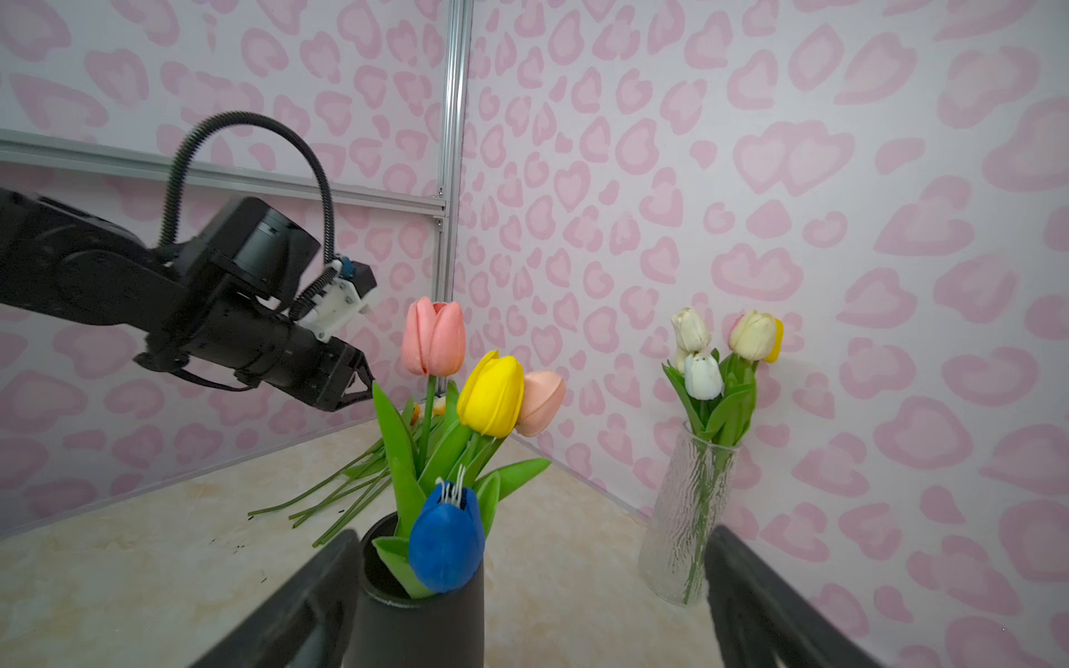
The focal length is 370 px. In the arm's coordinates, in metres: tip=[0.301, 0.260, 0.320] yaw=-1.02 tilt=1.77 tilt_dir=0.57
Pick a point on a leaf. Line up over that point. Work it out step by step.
Leaf: pixel (395, 562)
Going straight down, the gripper lands: below the picture
Gap right in the picture ≈ -0.050 m
Gap up in the picture ≈ 0.059 m
Picture right, in the arm's axes = (cos(yaw), sin(yaw)) = (cos(-1.02), sin(-1.02)) = (0.523, -0.852)
Picture up, in the arm's axes = (-sin(yaw), cos(yaw)) = (0.852, 0.523)
Move = gap right * picture right + gap up * picture up = -0.050 * (0.523, -0.852) + 0.059 * (0.852, 0.523) = (0.024, 0.073) m
New position = tip + move = (0.301, 0.260) + (0.024, 0.073) = (0.325, 0.333) m
Distance to move = sqrt(0.024^2 + 0.073^2) = 0.077 m
Lined up already (within 0.02 m)? 0.077 >= 0.02, so no
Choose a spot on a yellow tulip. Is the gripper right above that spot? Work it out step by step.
Yellow tulip: pixel (491, 395)
Going straight down, the gripper lands: below the picture
Gap right in the picture ≈ -0.017 m
Gap up in the picture ≈ 0.111 m
Picture right, in the arm's axes = (cos(yaw), sin(yaw)) = (cos(-1.02), sin(-1.02)) = (0.523, -0.852)
Picture up, in the arm's axes = (-sin(yaw), cos(yaw)) = (0.852, 0.523)
Move = gap right * picture right + gap up * picture up = -0.017 * (0.523, -0.852) + 0.111 * (0.852, 0.523) = (0.086, 0.073) m
New position = tip + move = (0.301, 0.260) + (0.086, 0.073) = (0.387, 0.333) m
Distance to move = sqrt(0.086^2 + 0.073^2) = 0.113 m
Lined up (within 0.02 m)? 0.113 >= 0.02, so no
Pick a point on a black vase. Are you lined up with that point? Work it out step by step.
Black vase: pixel (428, 632)
Going straight down, the gripper lands: below the picture
Gap right in the picture ≈ -0.036 m
Gap up in the picture ≈ 0.068 m
Picture right, in the arm's axes = (cos(yaw), sin(yaw)) = (cos(-1.02), sin(-1.02)) = (0.523, -0.852)
Picture up, in the arm's axes = (-sin(yaw), cos(yaw)) = (0.852, 0.523)
Move = gap right * picture right + gap up * picture up = -0.036 * (0.523, -0.852) + 0.068 * (0.852, 0.523) = (0.039, 0.066) m
New position = tip + move = (0.301, 0.260) + (0.039, 0.066) = (0.340, 0.326) m
Distance to move = sqrt(0.039^2 + 0.066^2) = 0.077 m
Lined up (within 0.02 m)? 0.077 >= 0.02, so no
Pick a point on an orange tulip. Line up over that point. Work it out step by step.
Orange tulip: pixel (432, 346)
Going straight down, the gripper lands: below the picture
Gap right in the picture ≈ -0.054 m
Gap up in the picture ≈ 0.127 m
Picture right, in the arm's axes = (cos(yaw), sin(yaw)) = (cos(-1.02), sin(-1.02)) = (0.523, -0.852)
Picture up, in the arm's axes = (-sin(yaw), cos(yaw)) = (0.852, 0.523)
Move = gap right * picture right + gap up * picture up = -0.054 * (0.523, -0.852) + 0.127 * (0.852, 0.523) = (0.080, 0.112) m
New position = tip + move = (0.301, 0.260) + (0.080, 0.112) = (0.381, 0.372) m
Distance to move = sqrt(0.080^2 + 0.112^2) = 0.138 m
Lined up already (within 0.02 m)? 0.138 >= 0.02, so no
